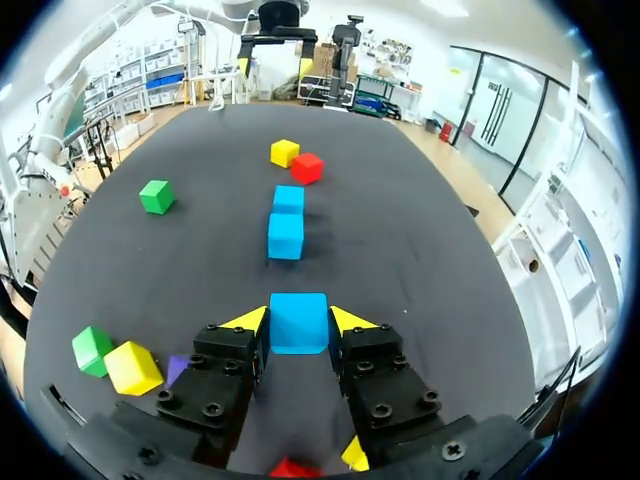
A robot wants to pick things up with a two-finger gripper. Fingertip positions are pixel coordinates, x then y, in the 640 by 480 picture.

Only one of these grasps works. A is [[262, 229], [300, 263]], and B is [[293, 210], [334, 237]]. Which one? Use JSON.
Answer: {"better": "A", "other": "misses"}

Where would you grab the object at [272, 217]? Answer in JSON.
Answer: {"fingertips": [[258, 239], [313, 243]]}

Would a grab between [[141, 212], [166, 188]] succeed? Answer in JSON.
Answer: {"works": true}

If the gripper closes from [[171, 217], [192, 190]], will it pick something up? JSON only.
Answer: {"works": false, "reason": "misses"}

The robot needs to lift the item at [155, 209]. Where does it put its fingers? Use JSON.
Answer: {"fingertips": [[139, 201], [173, 211]]}

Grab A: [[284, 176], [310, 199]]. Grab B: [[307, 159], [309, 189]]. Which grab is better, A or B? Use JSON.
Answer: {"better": "B", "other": "misses"}

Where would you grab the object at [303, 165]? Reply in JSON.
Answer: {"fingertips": [[284, 167], [315, 183]]}

